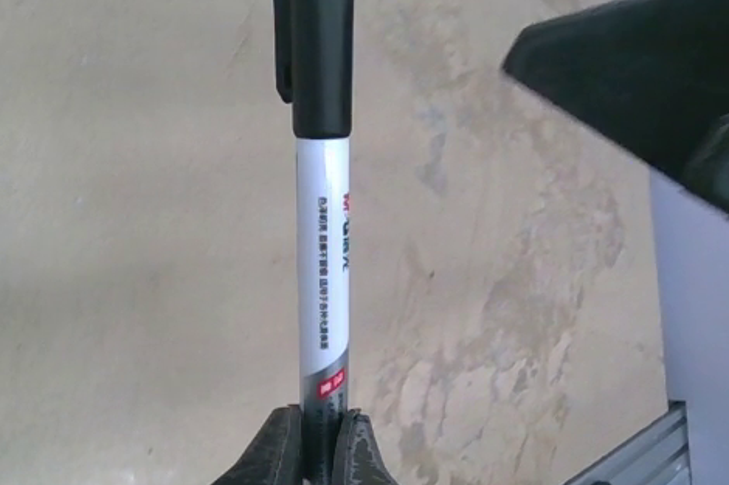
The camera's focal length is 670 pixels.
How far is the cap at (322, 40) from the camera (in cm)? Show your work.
Physical size ≈ 1.4 cm
Opposite edges: (276, 40), (352, 40)
Size in the image = 352 − 276 = 76 px
Distance = focal length × physical size / size in the image = 670 × 1.4 / 76 = 12.3 cm
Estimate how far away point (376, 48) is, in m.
0.393
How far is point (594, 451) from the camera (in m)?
0.579
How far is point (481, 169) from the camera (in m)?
0.468
